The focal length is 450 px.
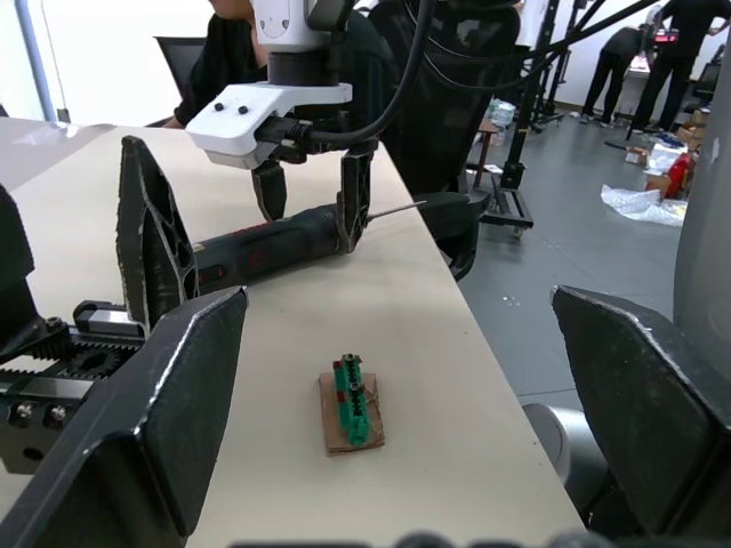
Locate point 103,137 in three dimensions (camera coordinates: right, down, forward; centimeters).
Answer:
(-36.3, -18.6, 62.0)

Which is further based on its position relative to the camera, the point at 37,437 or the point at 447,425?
the point at 447,425

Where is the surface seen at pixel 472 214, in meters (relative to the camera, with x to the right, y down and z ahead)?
(0.226, -0.122, 0.955)

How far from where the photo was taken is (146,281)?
0.416 feet

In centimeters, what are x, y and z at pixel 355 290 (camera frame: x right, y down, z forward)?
(-0.7, 1.3, 32.8)

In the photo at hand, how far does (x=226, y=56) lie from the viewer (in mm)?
904

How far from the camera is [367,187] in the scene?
323 mm

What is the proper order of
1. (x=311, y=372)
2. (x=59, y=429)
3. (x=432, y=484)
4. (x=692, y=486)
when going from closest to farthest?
(x=692, y=486)
(x=59, y=429)
(x=432, y=484)
(x=311, y=372)

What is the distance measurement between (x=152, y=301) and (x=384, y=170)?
480mm

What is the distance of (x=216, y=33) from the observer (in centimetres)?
90.2

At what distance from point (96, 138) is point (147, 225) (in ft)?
2.001

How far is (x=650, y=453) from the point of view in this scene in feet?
0.222

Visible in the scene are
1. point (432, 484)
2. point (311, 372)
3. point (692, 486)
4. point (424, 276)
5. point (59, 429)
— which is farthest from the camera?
point (424, 276)

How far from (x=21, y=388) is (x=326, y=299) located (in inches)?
7.73

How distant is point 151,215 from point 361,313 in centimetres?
19.3

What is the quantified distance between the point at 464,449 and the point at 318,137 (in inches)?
7.12

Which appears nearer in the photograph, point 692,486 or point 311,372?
point 692,486

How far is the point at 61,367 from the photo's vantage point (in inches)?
5.98

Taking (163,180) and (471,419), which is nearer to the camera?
(163,180)

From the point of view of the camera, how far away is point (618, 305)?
0.079 metres

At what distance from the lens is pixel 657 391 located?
2.59 inches

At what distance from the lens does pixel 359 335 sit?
281mm
